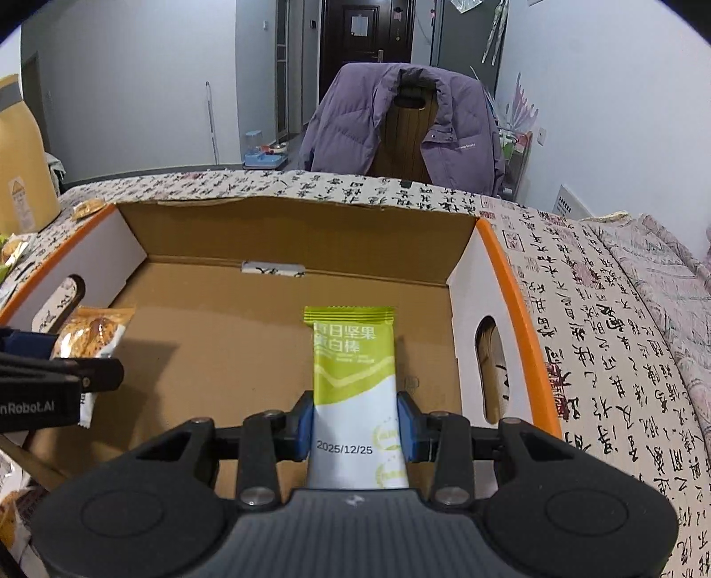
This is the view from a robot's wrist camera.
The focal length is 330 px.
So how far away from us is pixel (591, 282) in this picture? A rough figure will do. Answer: 30cm
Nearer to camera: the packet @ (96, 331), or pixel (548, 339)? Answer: The packet @ (96, 331)
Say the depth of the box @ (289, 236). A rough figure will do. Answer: 25cm
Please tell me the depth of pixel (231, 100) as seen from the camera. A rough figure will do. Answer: 199cm
